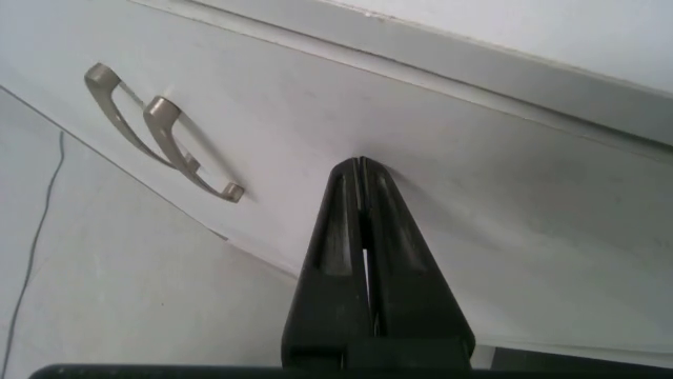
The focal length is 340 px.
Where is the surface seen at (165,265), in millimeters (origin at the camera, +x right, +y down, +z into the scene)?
(-514, 241, 1043)

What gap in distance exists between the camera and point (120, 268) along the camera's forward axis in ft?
3.446

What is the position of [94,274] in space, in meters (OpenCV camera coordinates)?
(-0.737, 0.269, 1.045)

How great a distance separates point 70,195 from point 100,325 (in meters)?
0.505

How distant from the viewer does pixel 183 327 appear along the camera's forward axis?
0.951 m

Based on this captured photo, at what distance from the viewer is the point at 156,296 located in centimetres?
100.0

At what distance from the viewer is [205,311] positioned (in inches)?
38.19

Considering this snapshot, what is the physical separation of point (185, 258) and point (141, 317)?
197mm

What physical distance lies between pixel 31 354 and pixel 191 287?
18.14 inches

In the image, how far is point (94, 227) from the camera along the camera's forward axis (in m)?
1.126

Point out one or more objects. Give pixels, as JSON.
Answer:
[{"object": "handles", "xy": [158, 133]}]

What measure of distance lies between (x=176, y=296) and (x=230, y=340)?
218mm

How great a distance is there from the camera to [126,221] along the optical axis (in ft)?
3.688

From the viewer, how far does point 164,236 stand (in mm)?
1087

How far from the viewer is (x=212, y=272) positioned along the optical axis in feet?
3.353
